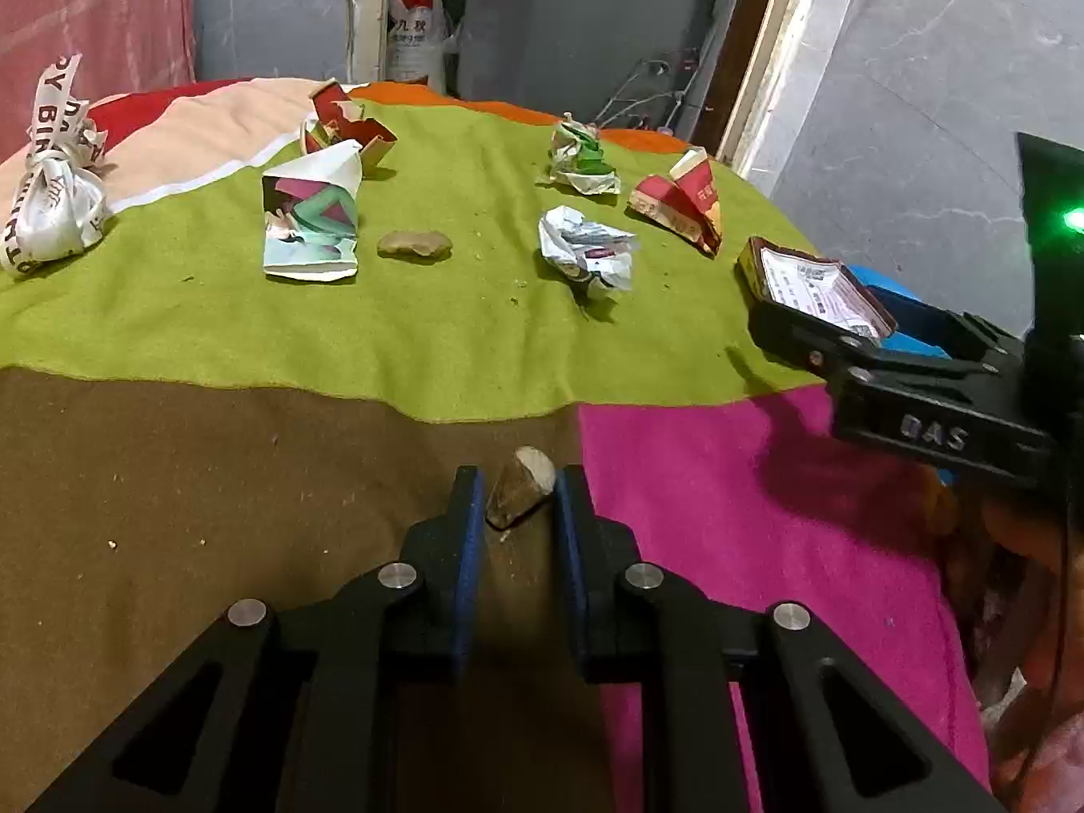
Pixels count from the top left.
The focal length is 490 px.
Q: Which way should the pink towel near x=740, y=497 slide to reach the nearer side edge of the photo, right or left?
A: Right.
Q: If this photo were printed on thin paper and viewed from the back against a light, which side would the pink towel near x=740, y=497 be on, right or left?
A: Left.
